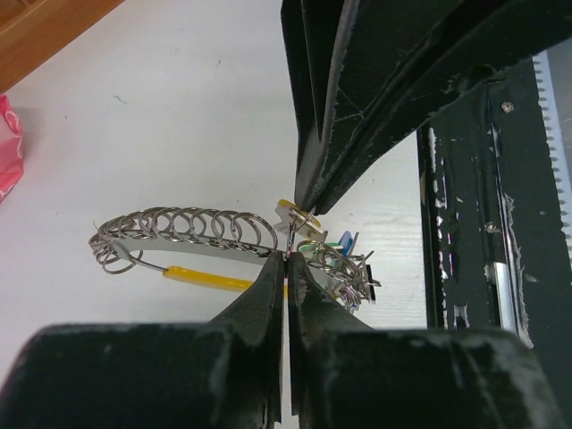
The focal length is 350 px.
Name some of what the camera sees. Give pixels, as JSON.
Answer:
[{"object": "keys", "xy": [345, 255]}, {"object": "keyring", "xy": [205, 278]}]

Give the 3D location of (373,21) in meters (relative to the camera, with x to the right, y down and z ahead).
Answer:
(0.015, -0.036, 0.065)

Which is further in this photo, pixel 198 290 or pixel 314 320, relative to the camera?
pixel 198 290

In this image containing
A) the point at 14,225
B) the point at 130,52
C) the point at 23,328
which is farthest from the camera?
the point at 130,52

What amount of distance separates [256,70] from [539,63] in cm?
29.5

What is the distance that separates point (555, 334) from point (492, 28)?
0.318 meters

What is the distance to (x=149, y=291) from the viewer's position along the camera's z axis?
0.309 meters

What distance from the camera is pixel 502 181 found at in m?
0.323

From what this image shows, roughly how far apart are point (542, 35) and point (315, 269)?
0.371ft

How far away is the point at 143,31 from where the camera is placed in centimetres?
38.5

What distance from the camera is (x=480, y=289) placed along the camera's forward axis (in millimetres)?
302

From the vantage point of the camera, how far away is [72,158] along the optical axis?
1.133 ft

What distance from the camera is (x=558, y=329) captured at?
0.288 metres

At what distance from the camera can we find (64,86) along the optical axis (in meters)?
0.368

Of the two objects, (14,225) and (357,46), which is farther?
(14,225)

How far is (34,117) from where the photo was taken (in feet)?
1.177

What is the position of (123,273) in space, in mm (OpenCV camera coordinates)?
(-152, 54, 314)

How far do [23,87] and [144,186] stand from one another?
0.603 ft
